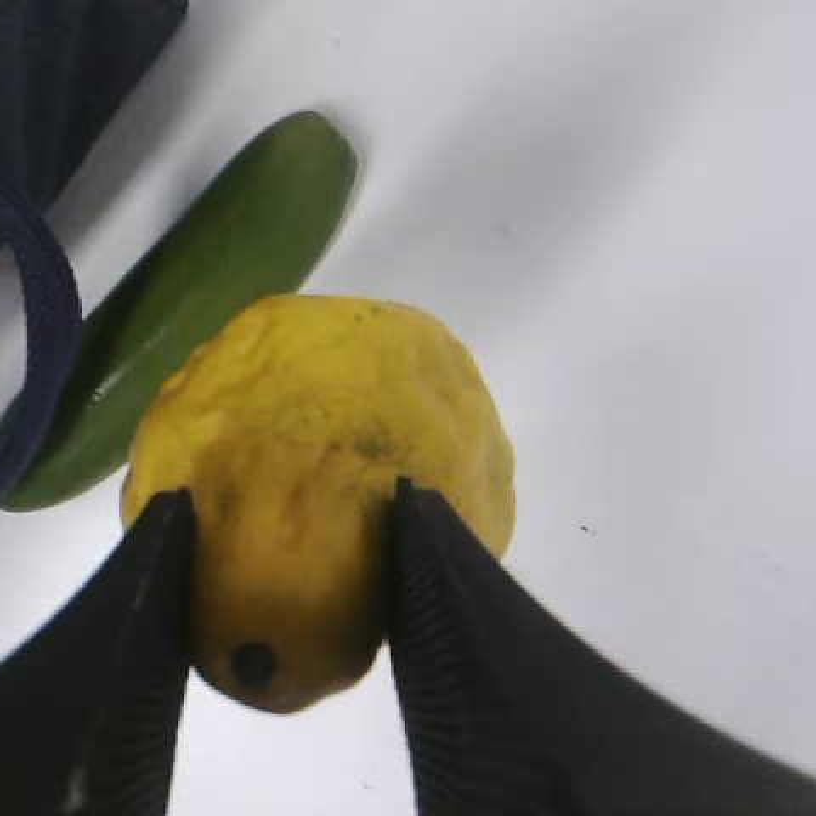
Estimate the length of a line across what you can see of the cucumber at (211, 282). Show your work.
Real size ~ 17.2 cm
Opposite edges: (5, 509), (344, 137)
Size in pixels = sqrt((344 - 5)**2 + (509 - 137)**2) = 503 px
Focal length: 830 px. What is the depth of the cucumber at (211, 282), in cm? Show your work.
Distance from the camera = focal length * real size / size in pixels = 830 * 17.2 / 503 = 28.4 cm
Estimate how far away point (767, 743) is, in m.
0.31
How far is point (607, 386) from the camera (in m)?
0.31
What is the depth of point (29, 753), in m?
0.06
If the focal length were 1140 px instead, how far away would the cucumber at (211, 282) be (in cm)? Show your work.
Distance from the camera = focal length * real size / size in pixels = 1140 * 17.2 / 503 = 39.0 cm
